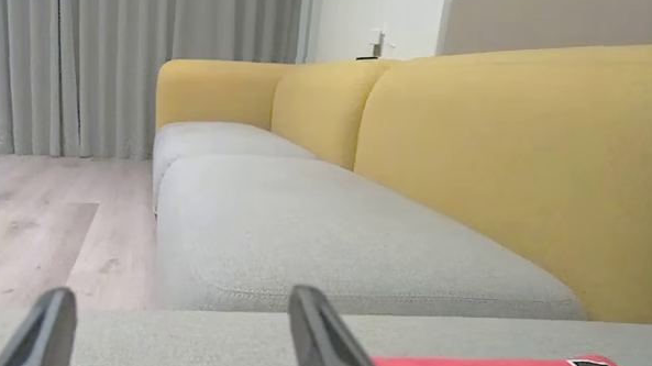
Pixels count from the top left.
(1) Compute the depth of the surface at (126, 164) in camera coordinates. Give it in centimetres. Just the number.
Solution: 344.5
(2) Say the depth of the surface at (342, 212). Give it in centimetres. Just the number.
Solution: 99.4
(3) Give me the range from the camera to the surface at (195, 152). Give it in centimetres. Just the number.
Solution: 172.9
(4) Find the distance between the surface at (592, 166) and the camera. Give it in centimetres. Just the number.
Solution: 92.3
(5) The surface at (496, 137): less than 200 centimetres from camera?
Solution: yes
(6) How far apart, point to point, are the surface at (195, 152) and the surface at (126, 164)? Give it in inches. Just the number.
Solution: 76.1
